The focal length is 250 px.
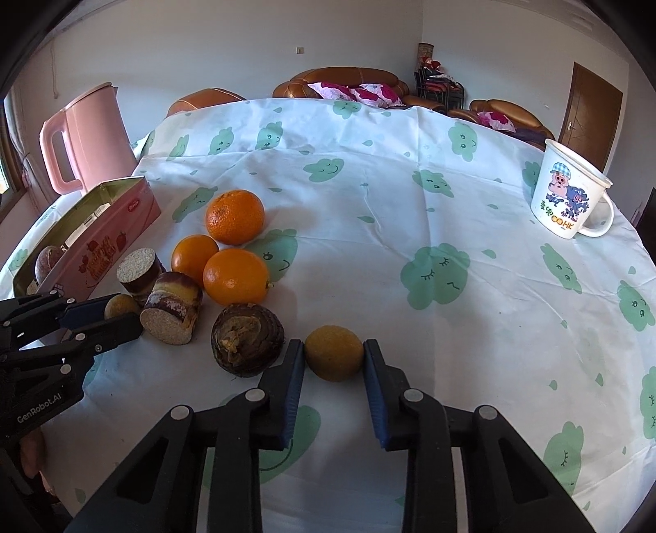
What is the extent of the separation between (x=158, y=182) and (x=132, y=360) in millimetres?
285

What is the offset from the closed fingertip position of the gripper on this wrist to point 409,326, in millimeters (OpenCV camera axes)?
(43, -12, 6)

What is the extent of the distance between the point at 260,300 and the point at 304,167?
200 mm

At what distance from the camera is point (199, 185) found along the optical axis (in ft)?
0.843

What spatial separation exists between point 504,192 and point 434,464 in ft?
1.093

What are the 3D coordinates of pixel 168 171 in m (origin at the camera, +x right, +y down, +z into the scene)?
(-0.255, -0.175, 0.306)

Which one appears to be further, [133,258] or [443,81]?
[443,81]

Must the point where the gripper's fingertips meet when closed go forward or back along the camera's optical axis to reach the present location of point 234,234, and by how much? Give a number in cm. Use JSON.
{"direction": "forward", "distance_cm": 3.9}

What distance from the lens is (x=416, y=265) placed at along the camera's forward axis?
0.544ft

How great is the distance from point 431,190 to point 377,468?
24.8 cm

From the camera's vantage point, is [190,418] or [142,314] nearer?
[190,418]

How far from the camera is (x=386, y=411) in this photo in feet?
0.230

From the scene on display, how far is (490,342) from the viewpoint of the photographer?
12.6 cm

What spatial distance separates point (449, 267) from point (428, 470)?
0.475 feet

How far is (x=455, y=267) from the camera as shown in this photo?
0.535ft

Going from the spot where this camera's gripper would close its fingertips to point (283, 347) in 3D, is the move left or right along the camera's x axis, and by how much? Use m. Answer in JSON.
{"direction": "left", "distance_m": 0.026}

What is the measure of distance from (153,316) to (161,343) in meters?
0.027

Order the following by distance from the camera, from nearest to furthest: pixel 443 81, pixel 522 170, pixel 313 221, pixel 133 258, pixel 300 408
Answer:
pixel 300 408
pixel 133 258
pixel 313 221
pixel 522 170
pixel 443 81

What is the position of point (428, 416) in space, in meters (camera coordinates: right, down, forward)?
(0.029, 0.040, 0.064)

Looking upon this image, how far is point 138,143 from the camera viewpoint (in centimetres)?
38.4

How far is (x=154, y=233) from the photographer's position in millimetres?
201

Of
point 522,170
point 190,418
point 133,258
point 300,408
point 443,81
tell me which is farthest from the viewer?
point 443,81

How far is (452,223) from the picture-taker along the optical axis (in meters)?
0.200

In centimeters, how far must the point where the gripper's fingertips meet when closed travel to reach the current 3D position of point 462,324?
7.8

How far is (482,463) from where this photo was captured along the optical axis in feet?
0.147

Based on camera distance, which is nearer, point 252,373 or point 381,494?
point 381,494

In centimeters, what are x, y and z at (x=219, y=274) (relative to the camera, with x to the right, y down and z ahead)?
(-6.2, -0.4, 13.0)
